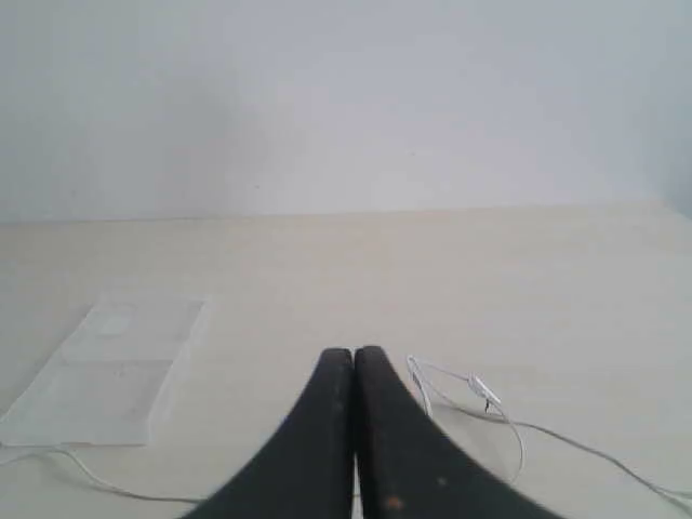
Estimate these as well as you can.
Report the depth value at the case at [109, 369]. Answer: 44.6 cm
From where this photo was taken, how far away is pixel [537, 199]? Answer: 70.7 cm
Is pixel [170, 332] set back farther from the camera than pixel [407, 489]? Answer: yes
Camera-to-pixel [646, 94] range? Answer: 63.6 cm
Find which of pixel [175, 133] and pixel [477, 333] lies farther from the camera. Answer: pixel [175, 133]
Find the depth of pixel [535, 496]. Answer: 33.0 cm
